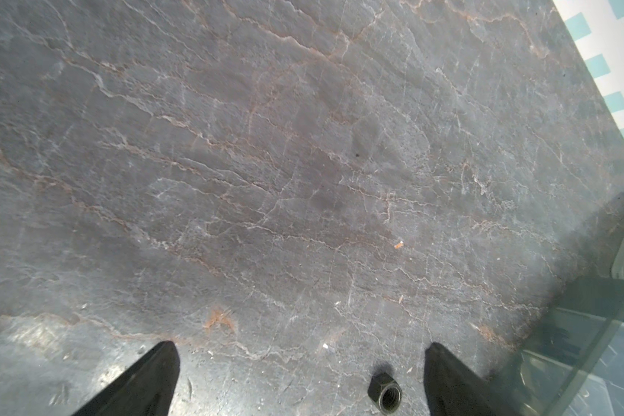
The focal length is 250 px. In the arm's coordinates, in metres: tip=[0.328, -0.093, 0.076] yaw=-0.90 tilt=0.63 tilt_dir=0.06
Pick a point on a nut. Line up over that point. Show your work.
Nut: at (383, 389)
Going straight down, the gripper lands at: (256, 307)
Offset right in the picture ≈ 0.087 m
Offset up in the picture ≈ -0.060 m
Picture right, in the arm's axes = (cos(yaw), sin(yaw)) = (cos(-0.90), sin(-0.90)) = (0.622, -0.783)
Picture up, in the arm's axes = (-sin(yaw), cos(yaw)) = (0.783, 0.622)
Move = offset right × picture right + offset up × picture up = 0.087 × (0.622, -0.783) + (-0.060) × (0.783, 0.622) = (0.007, -0.105) m
Target = tip + move = (0.328, -0.093) + (0.007, -0.105) = (0.335, -0.198) m
Distance to move = √(0.007² + (-0.105)²) = 0.105 m
Already lined up (within 0.02 m)? 0.105 ≥ 0.02, so no
